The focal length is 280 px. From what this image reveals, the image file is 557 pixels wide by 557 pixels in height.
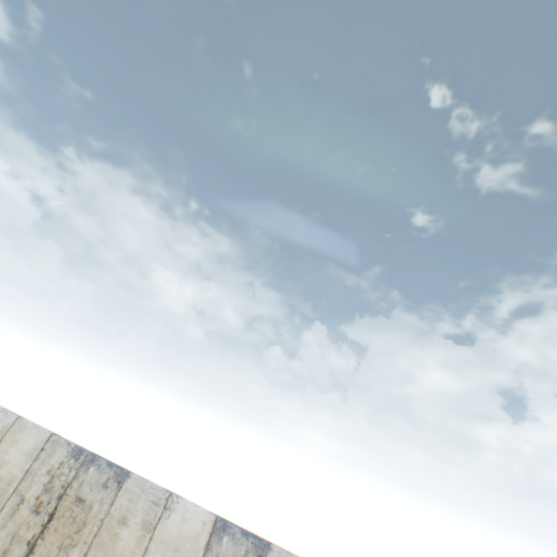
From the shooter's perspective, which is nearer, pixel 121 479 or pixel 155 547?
pixel 155 547

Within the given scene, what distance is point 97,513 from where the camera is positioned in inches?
254

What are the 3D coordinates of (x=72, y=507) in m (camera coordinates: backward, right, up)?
(-6.53, -4.83, -5.38)

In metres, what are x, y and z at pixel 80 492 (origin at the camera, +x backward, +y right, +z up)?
(-6.68, -4.75, -5.12)

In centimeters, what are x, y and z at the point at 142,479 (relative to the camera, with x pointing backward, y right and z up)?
(-673, -329, -487)

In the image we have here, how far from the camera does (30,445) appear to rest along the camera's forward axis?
7293mm

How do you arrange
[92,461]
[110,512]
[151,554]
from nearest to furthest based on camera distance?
[151,554] < [110,512] < [92,461]

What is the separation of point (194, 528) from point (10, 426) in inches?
228

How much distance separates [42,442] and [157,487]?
347 cm

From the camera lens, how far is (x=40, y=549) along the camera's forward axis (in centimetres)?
617

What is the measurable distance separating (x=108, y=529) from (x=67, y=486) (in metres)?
1.50

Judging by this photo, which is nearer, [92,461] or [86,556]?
[86,556]

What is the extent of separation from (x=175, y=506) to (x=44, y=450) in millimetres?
3844

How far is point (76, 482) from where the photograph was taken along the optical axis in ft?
22.3

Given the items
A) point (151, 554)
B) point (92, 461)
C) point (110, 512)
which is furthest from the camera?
point (92, 461)

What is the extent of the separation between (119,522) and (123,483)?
0.73 meters

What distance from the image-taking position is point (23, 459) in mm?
7133

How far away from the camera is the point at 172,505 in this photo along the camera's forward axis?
6434 mm

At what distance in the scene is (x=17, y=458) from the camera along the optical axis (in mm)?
7152

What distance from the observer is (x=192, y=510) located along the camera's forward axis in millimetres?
6359

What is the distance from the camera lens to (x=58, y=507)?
6.55 meters

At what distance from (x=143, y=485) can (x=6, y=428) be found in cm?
431

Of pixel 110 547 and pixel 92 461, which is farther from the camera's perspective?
pixel 92 461
